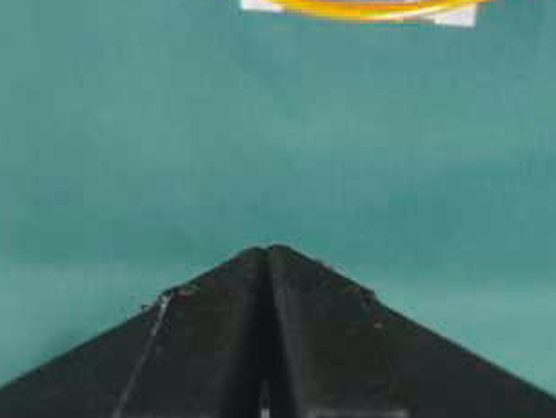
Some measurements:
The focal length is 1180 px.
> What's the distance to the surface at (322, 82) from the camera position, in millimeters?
approximately 341 millimeters
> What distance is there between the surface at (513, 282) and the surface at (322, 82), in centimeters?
approximately 9 centimeters
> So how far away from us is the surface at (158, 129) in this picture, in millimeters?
approximately 345 millimeters
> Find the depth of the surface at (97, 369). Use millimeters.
approximately 94 millimeters
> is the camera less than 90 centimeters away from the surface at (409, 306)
yes
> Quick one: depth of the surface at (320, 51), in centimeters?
approximately 34 centimeters
